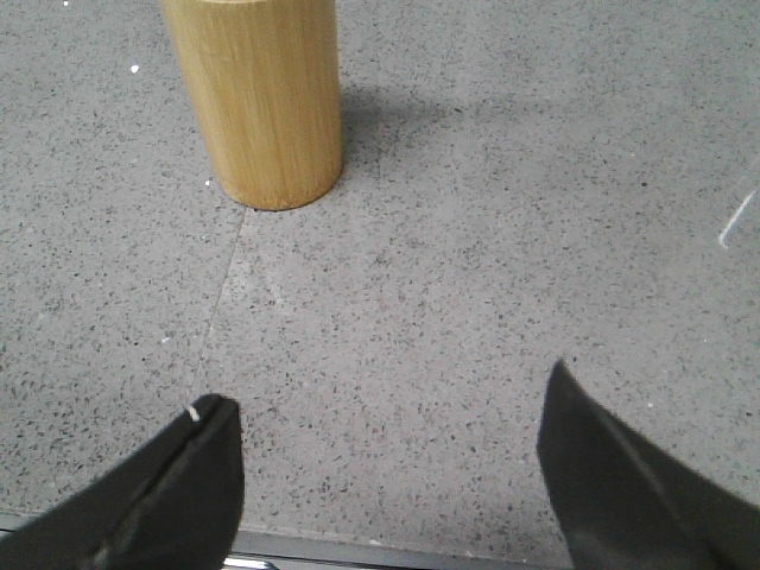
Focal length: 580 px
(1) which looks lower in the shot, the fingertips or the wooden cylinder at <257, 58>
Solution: In the shot, the fingertips appear lower than the wooden cylinder at <257, 58>.
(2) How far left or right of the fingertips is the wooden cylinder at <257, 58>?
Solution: Close to 5.7 cm left.
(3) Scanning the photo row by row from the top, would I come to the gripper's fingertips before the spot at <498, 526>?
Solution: Yes.
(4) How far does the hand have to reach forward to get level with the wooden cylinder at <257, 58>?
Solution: That'd be 18.0 cm.
